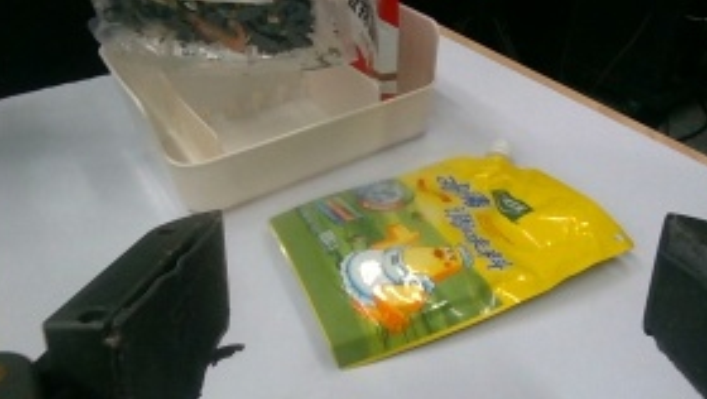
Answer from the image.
What distance separates the pouch near (443, 251) from the camera? Roughly is fine. 33 centimetres.
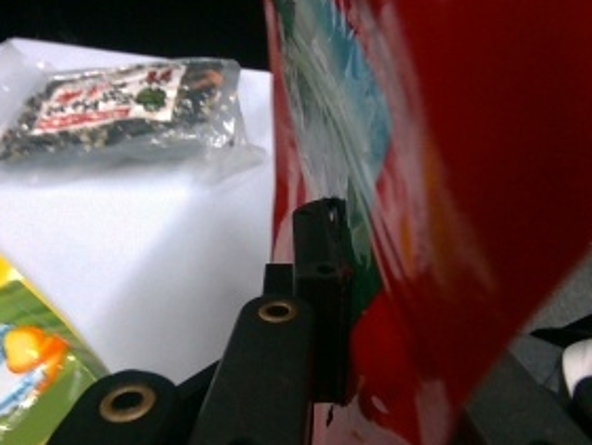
What distance separates point (201, 245) from the camera? Roughly is fine. 30 centimetres.
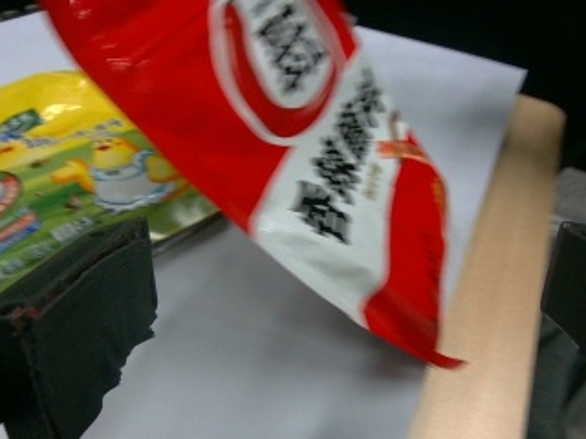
What distance separates point (376, 412) from the camera? Roughly is fine. 17 centimetres.
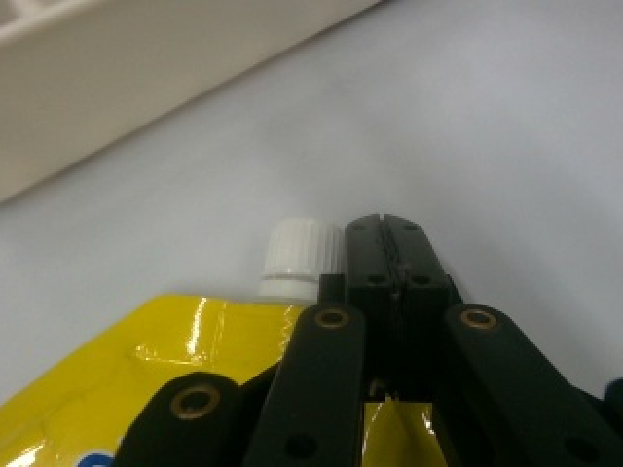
What distance separates the white cap near (302, 255) from the camera? Roughly is fine. 9 centimetres.
